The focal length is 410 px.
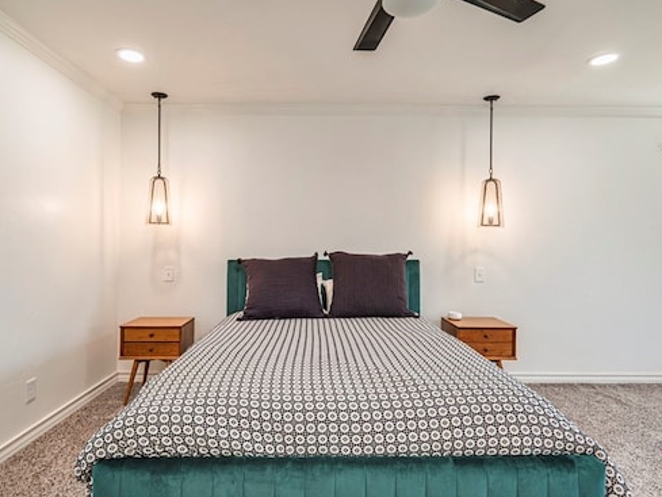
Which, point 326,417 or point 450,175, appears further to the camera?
point 450,175

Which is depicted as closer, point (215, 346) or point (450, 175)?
point (215, 346)

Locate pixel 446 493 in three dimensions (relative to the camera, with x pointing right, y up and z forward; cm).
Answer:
(36, -77, 130)

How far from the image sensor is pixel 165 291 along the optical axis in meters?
3.37

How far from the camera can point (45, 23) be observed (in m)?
2.12

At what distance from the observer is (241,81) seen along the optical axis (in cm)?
290

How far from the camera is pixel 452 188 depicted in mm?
3498

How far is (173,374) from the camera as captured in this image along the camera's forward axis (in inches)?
60.4

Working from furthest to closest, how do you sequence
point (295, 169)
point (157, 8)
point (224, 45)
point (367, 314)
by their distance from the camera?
point (295, 169)
point (367, 314)
point (224, 45)
point (157, 8)

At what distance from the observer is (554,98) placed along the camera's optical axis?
3.31 meters

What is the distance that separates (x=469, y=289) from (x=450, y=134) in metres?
1.30

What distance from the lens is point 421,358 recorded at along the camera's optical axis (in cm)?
179

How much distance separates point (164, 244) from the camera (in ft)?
11.1

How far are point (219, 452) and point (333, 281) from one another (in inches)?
72.7

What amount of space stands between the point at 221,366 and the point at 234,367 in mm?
60

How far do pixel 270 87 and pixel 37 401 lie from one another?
2545 millimetres

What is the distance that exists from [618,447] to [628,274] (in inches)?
67.0

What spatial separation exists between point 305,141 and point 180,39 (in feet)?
4.37

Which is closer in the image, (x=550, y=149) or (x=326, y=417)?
(x=326, y=417)

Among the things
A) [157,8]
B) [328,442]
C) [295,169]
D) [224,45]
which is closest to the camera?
[328,442]

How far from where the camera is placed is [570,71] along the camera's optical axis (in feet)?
9.21

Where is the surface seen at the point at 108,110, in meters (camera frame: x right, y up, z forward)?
(-1.76, 1.09, 3.17)

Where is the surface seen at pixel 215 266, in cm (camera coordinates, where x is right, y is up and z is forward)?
(-96, -15, 338)
